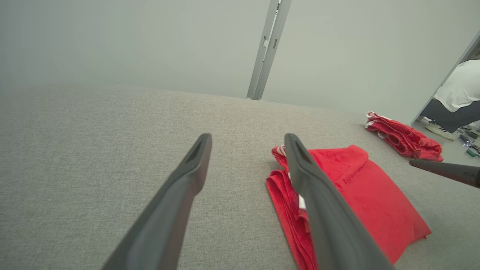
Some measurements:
Question: gripper aperture needed for the red garment at (407, 140) (centimeters)? Just the number.
Answer: 6.6

